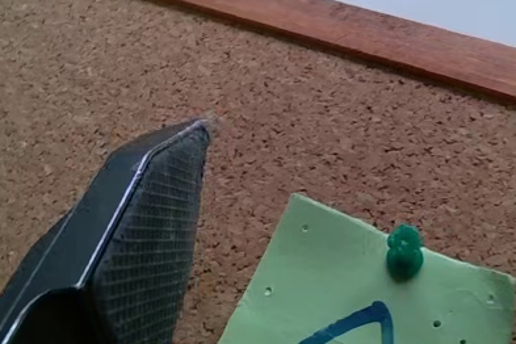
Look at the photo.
Do you see a small green pushpin anywhere? Write 1 for yes and 0 for no. -> 1
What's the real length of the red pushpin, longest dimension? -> Red pushpin not visible.
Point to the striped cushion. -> Striped cushion not visible.
